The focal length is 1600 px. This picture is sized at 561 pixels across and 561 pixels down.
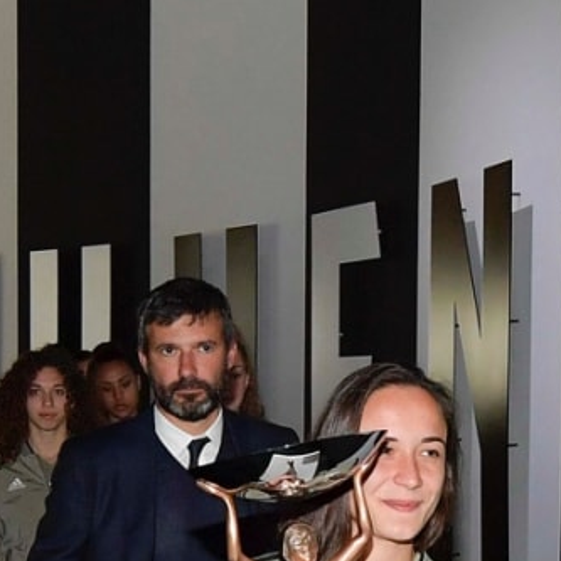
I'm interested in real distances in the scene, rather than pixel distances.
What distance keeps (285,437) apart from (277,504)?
58.6 inches

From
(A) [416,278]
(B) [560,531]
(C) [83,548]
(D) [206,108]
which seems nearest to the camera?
(C) [83,548]

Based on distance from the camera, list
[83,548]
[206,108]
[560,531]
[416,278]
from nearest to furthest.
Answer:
[83,548] < [560,531] < [416,278] < [206,108]

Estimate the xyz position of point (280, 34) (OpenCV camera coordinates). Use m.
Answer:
(0.01, -1.08, 7.19)

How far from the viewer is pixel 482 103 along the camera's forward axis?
18.0 feet

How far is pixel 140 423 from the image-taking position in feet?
10.7

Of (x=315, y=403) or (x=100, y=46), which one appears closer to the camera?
(x=315, y=403)

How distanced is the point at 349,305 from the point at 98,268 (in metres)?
2.28

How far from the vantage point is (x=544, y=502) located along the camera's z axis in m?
4.97

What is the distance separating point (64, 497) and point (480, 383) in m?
2.40

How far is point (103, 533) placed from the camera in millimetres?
3148

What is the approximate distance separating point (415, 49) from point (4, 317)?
410cm

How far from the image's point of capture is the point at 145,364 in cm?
333

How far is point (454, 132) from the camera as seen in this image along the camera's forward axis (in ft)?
18.8

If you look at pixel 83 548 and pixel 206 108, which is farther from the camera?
pixel 206 108

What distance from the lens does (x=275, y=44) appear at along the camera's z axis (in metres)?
7.24

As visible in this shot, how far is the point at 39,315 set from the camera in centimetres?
894

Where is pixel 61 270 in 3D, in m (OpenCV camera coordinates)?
(-1.17, -0.05, 8.80)

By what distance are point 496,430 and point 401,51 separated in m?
1.66

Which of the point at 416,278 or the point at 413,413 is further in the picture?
the point at 416,278

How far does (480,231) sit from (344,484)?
12.2ft

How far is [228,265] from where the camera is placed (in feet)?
24.3

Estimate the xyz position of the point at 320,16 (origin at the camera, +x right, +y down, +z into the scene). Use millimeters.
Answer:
(175, -1103, 6825)
